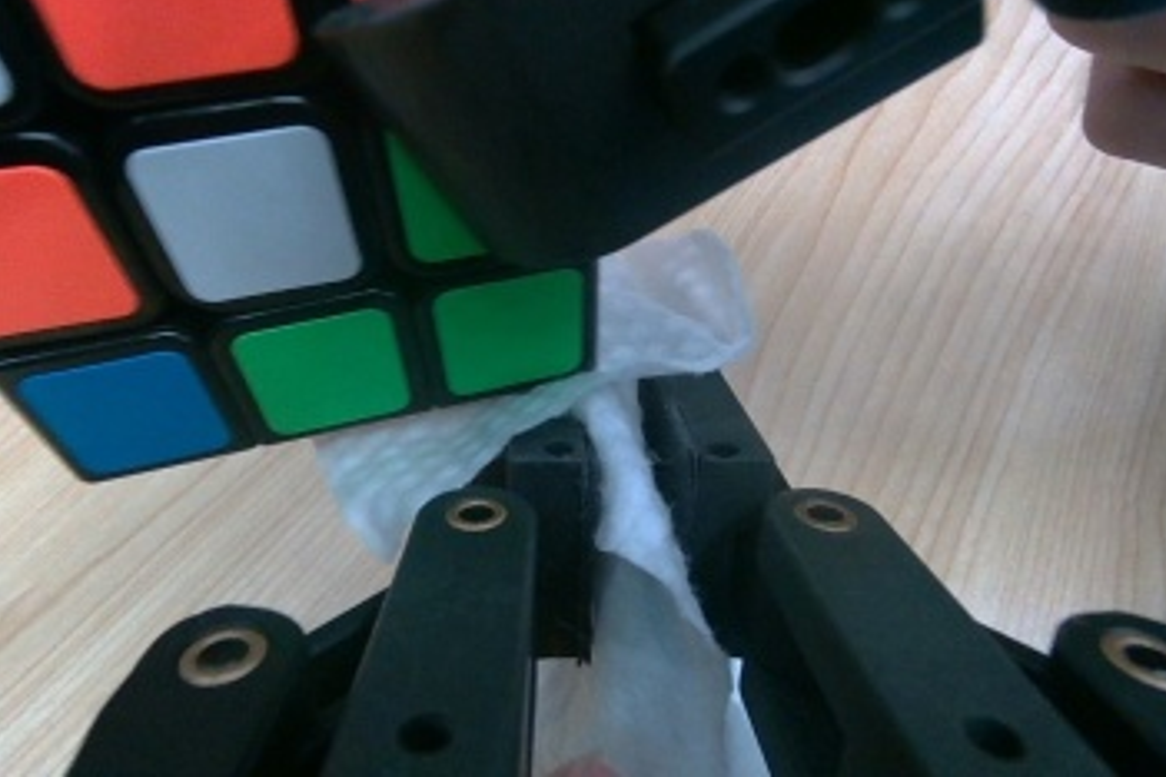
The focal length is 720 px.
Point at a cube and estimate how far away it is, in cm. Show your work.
Location: (220, 230)
Edges: (155, 230), (344, 196)
Size in pixels = √((344 - 155)² + (230 - 196)²) = 192 px
Actual size ≈ 1.2 cm
Depth = focal length · actual size / size in pixels = 720 · 1.2 / 192 = 4.5 cm
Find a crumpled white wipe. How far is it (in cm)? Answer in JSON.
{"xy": [669, 313], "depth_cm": 11.5}
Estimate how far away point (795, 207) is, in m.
0.231
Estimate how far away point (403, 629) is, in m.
0.068
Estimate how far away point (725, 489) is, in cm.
9.1
